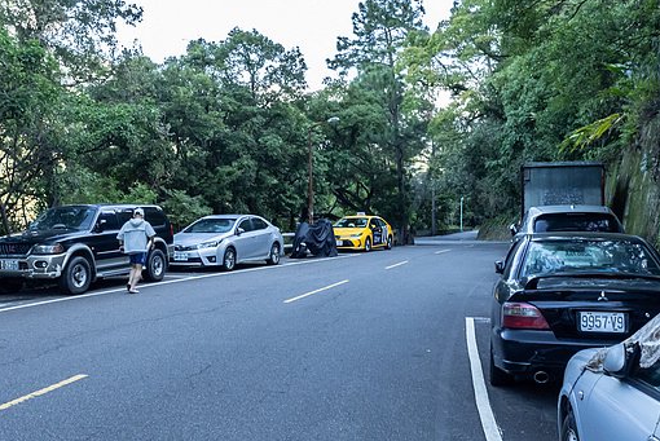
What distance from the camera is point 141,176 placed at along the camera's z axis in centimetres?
2520

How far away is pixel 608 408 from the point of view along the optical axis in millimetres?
2980

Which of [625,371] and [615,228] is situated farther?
[615,228]

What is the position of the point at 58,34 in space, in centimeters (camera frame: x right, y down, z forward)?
(-1264, -872, 2995)

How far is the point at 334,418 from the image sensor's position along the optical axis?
208 inches

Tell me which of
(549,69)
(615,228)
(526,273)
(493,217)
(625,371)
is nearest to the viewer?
(625,371)

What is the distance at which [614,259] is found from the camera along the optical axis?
611cm

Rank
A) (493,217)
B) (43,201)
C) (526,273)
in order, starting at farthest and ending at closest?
1. (493,217)
2. (43,201)
3. (526,273)

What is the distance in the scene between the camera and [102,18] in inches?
1214

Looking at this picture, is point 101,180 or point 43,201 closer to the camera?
point 43,201

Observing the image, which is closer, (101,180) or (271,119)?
(101,180)

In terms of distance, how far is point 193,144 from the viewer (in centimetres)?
2854

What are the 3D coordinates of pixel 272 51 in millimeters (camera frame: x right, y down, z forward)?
(-3302, -9814, 36549)

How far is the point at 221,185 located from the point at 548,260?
2396 centimetres

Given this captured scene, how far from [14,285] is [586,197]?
14.8 metres

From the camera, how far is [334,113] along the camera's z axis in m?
40.4

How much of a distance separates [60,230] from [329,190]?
2628 centimetres

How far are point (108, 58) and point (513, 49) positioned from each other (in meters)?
22.5

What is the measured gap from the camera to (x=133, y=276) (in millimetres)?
13718

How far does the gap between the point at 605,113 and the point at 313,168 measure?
1647 cm

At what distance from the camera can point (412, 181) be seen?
5362 cm

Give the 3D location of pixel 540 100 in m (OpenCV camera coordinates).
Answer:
(9.73, -5.56, 28.71)

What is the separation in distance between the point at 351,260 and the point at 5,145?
479 inches
